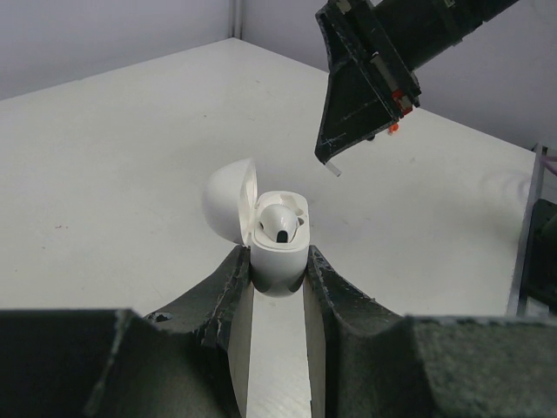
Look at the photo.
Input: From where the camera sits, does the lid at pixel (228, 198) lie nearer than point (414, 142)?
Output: yep
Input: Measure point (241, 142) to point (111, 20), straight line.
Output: 36 cm
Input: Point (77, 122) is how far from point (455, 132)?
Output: 62 cm
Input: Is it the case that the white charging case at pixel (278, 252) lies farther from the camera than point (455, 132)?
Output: nope
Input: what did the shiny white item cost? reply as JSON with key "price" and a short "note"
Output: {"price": null, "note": "can't tell the price from a photo"}
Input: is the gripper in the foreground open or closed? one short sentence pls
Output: It's closed on the object between its fingers.
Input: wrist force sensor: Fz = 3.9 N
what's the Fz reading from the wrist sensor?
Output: 3.9 N
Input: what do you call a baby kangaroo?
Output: a joey
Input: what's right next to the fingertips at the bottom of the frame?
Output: a glossy white object
